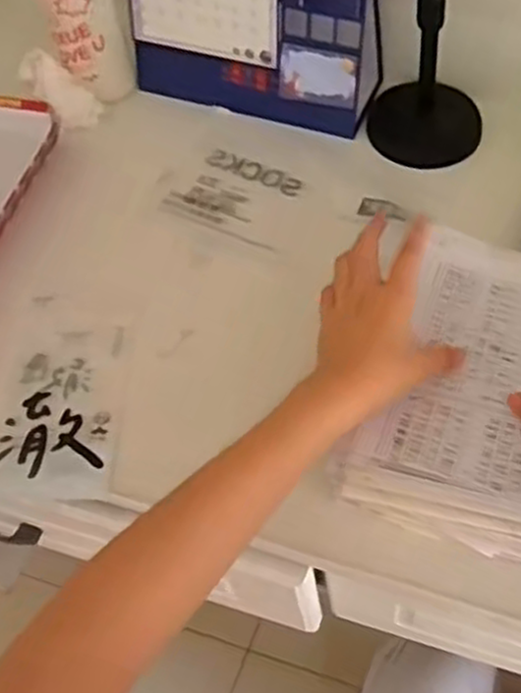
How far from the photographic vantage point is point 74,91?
78.2 centimetres

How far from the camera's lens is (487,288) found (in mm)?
545

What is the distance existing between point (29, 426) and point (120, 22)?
1.296 feet

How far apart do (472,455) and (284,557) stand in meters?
0.155

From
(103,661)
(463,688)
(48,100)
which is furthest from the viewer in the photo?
(48,100)

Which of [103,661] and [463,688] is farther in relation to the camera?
[463,688]

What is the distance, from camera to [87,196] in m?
0.730

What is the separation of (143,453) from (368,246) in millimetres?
225

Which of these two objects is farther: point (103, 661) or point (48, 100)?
point (48, 100)

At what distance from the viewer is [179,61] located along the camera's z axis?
0.779 m

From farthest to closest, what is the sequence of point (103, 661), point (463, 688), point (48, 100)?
point (48, 100) > point (463, 688) > point (103, 661)

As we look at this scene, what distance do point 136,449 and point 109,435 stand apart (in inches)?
0.93

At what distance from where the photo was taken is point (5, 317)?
0.648m

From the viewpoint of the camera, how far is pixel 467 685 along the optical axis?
658mm

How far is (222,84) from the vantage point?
76.3cm

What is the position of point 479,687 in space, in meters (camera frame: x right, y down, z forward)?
(0.209, 0.330, 0.664)

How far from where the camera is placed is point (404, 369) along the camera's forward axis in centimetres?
45.0

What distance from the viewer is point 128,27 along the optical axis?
76.8 cm

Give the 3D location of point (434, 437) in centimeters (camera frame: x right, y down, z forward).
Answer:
(11.6, 6.1, 47.5)

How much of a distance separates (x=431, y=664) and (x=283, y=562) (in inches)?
10.09

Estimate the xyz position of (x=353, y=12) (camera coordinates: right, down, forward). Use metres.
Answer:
(0.086, -0.285, 0.676)

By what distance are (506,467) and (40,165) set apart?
1.683 feet
